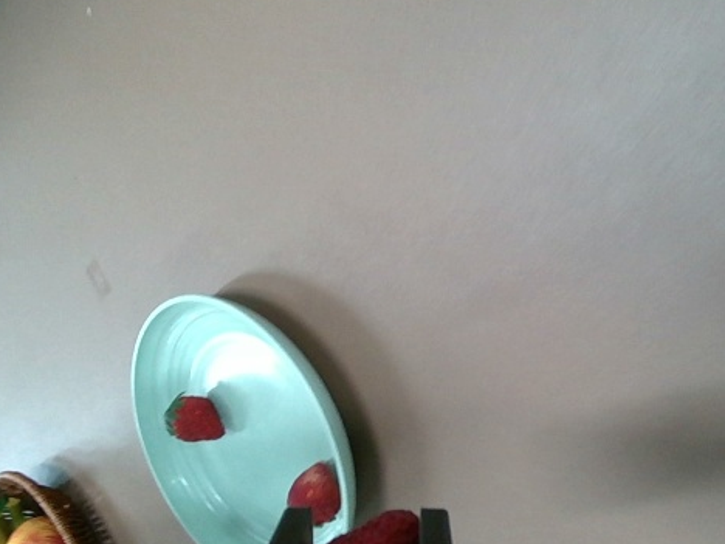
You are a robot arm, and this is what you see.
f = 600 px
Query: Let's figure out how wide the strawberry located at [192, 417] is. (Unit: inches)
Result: 1.3 in.
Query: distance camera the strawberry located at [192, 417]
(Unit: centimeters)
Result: 38.5 cm.
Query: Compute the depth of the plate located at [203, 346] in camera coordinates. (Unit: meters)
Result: 0.391 m.
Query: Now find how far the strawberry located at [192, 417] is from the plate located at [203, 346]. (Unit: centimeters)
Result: 4.6 cm.
